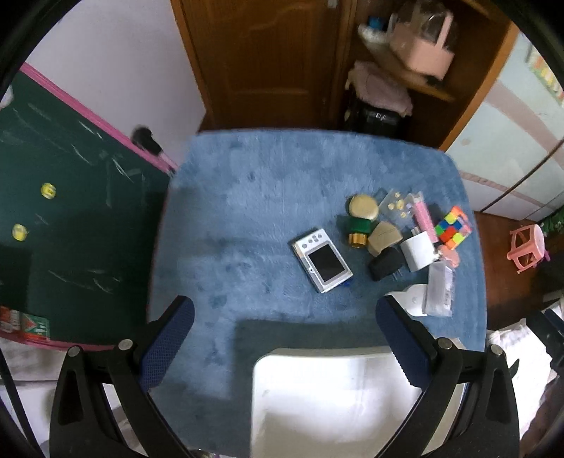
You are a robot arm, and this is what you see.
Distance of the spot at pixel 336,253 from the lens?
Answer:
32.2 centimetres
what depth is the spot at pixel 354,344 at
Answer:
29.4 centimetres
please estimate depth for the spot at pixel 374,144
Answer:
41.8 centimetres
Could you estimate how far the spot at pixel 194,277 is from the camera?
Answer:
33.5 centimetres
Which one is closer up, the spot at pixel 415,266 or the spot at pixel 330,104?
Answer:
The spot at pixel 415,266
What's the range from the camera to the spot at pixel 333,63?
Answer:
91.7 centimetres
Estimate the real-world distance between the spot at pixel 333,63 and the spot at pixel 336,253.
Answer:
118.3 centimetres
